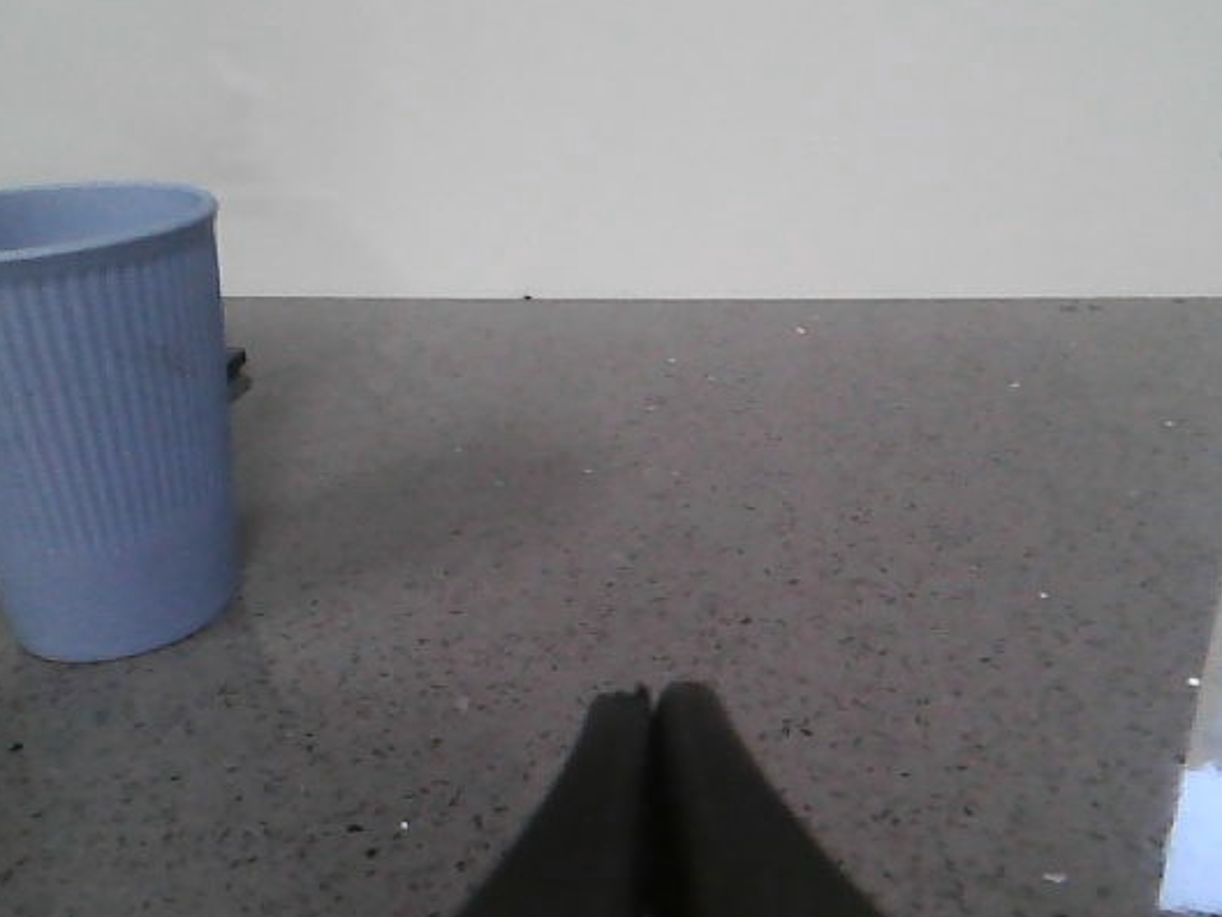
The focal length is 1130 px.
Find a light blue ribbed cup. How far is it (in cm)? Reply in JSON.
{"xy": [68, 336], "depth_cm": 24.7}
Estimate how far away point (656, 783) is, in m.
0.092
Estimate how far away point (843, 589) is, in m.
0.312
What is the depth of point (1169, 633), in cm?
29.0
